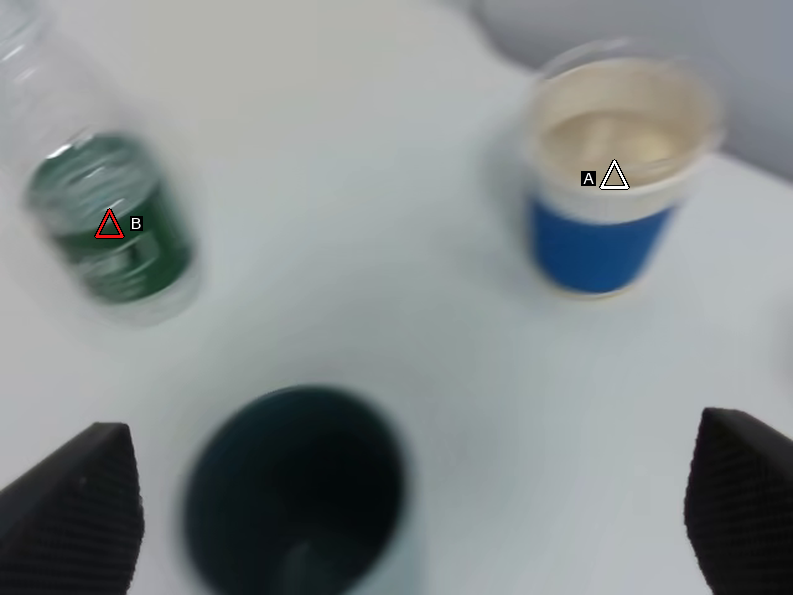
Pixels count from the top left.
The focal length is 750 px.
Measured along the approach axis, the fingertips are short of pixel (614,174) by 20.7 cm.
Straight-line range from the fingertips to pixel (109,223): 25.8 cm.
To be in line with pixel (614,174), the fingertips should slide 9.3 cm right.
